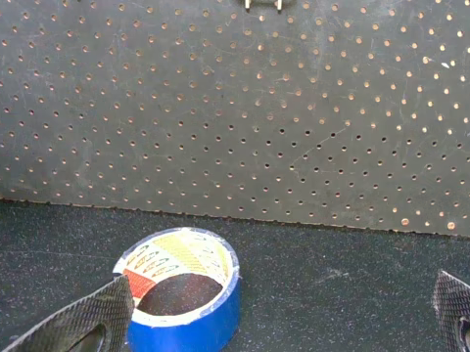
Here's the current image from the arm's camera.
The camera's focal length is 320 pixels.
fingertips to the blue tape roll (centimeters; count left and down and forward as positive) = (5.5, 11.0, 6.1)
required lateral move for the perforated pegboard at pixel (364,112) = right
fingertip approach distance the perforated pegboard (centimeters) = 23.2
